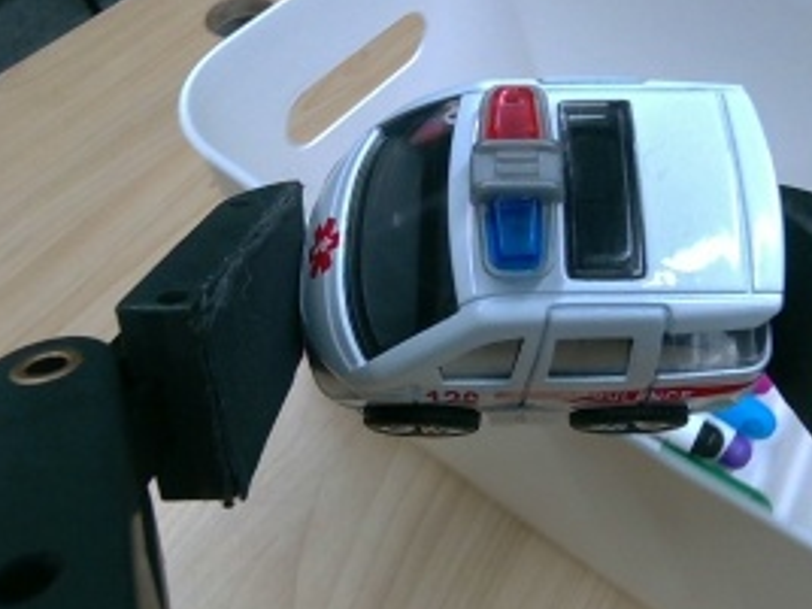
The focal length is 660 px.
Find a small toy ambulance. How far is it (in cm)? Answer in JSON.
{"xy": [543, 259], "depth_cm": 8.2}
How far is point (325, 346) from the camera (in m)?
0.094
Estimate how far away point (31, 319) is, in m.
0.314
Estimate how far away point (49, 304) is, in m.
0.319
